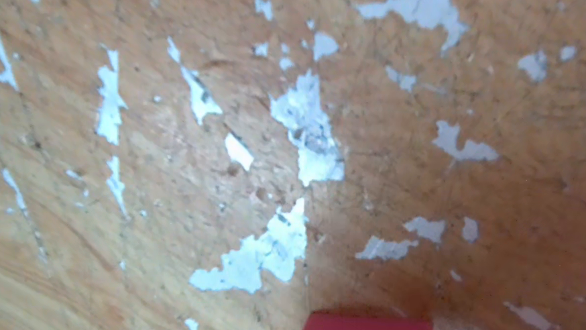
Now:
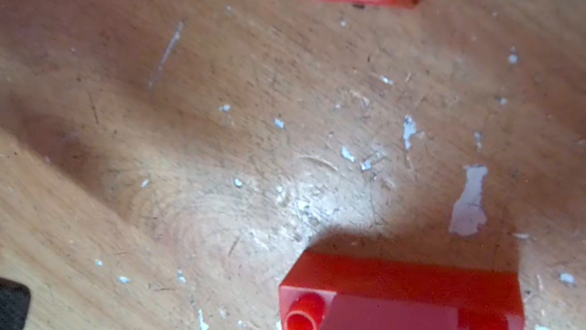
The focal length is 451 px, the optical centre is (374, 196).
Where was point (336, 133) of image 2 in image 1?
out of view
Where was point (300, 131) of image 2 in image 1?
out of view
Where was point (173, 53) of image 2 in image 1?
out of view
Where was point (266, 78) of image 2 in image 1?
out of view
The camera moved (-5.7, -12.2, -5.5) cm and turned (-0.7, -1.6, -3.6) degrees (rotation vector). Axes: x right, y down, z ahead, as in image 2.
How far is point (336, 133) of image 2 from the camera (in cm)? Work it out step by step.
Match in image 1: out of view, so can't triangulate
Estimated depth ~ 12.6 cm
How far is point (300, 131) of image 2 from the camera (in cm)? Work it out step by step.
Match in image 1: out of view, so can't triangulate
Estimated depth ~ 12.8 cm
